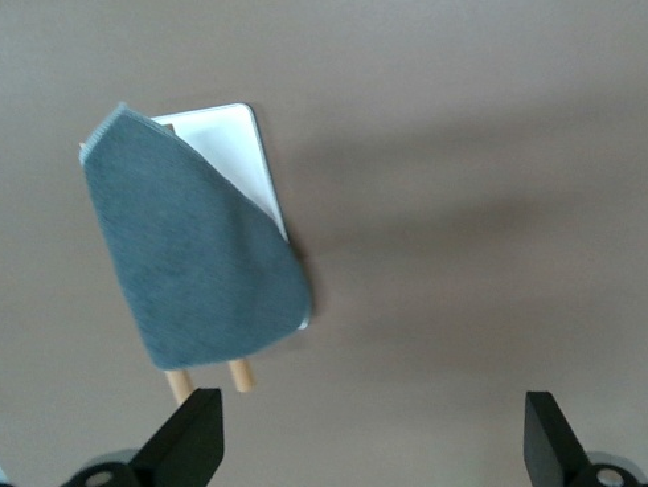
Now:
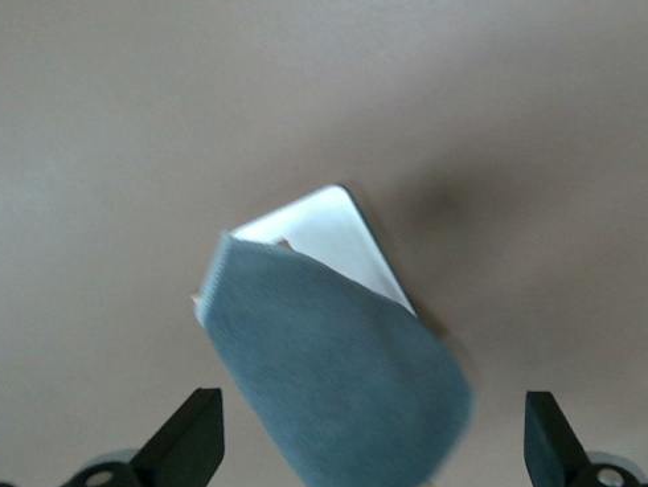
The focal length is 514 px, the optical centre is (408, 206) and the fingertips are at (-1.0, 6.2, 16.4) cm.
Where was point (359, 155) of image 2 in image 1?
[269, 85]
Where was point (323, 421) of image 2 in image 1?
[162, 275]
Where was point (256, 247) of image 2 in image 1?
[142, 120]
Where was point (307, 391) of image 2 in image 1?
[154, 246]
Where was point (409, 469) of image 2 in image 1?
[226, 340]
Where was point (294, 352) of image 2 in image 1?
[152, 213]
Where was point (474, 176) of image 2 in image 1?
[359, 129]
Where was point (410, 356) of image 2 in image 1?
[258, 254]
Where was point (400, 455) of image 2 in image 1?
[220, 326]
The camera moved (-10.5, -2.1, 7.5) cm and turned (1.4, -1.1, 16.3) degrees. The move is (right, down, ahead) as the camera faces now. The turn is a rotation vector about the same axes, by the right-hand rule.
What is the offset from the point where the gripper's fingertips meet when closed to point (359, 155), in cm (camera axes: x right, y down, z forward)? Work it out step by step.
In image 1: (269, 85)
Lens distortion: small
Corrected for the turn = (269, 85) rotated by (-1.4, 1.1, -16.3) degrees = (254, 141)
Disparity in x = 254 - 359 = -105 px
Pixels from centre = 254 - 408 = -154 px
Depth = (focal length * move right - pixels from centre * move ahead) / disparity = (514 * (-10.5) - (-154) * 7.5) / (-105) = (-5397 - (-1155)) / (-105) = -4242 / (-105) = 40.4 cm
Right of the camera = (x - centre x) * depth / focal length = (359 - 408) * 40.4 / 514 = -3.9 cm
Down from the camera = (y - centre y) * depth / focal length = (155 - 206) * 40.4 / 514 = -4.0 cm
From the fingertips = (right, down, depth) - fingertips = (-3.9, -4.0, 40.4) - (-1.0, 6.2, 16.4) = (-2.9, -10.2, 24.0) cm
Between the fingers? no
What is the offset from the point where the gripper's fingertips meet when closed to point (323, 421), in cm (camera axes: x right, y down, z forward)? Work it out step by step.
In image 1: (162, 275)
Lens distortion: small
Corrected for the turn = (162, 275) rotated by (-1.4, 1.1, -16.3) degrees = (203, 352)
Disparity in x = 203 - 323 = -120 px
Pixels from centre = 203 - 408 = -205 px
Depth = (focal length * move right - pixels from centre * move ahead) / disparity = (514 * (-10.5) - (-205) * 7.5) / (-120) = (-5397 - (-1537.5)) / (-120) = -3859.5 / (-120) = 32.2 cm
Right of the camera = (x - centre x) * depth / focal length = (323 - 408) * 32.2 / 514 = -5.3 cm
Down from the camera = (y - centre y) * depth / focal length = (421 - 206) * 32.2 / 514 = 13.5 cm
From the fingertips = (right, down, depth) - fingertips = (-5.3, 13.5, 32.2) - (-1.0, 6.2, 16.4) = (-4.3, 7.3, 15.8) cm
Between the fingers? no
